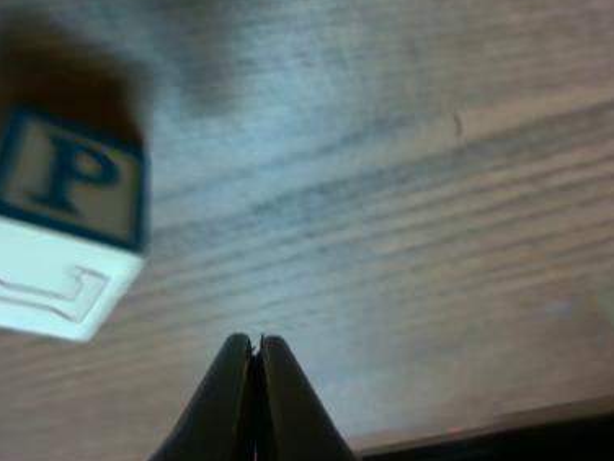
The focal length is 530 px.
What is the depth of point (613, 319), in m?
0.20
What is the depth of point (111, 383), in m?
0.18
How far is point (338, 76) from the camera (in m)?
0.11
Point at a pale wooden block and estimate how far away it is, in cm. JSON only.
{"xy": [46, 260], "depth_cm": 9.0}
